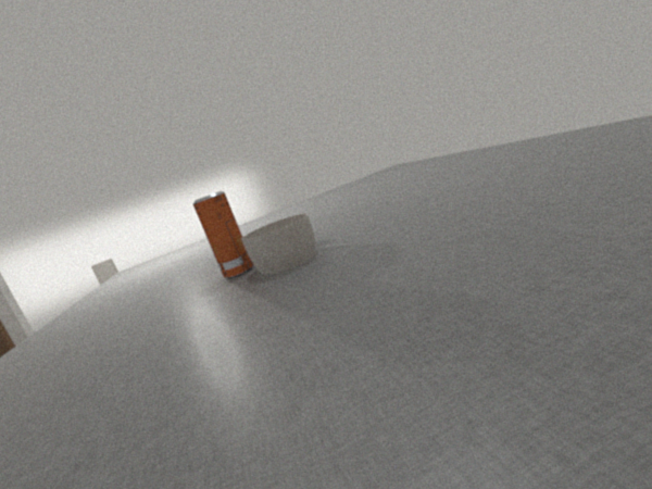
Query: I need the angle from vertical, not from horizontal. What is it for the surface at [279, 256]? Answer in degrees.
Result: 9
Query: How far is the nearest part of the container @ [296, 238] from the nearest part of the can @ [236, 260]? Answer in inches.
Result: 0.5
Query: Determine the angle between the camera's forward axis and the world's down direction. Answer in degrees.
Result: 77
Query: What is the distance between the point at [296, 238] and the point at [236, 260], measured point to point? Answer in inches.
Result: 4.6
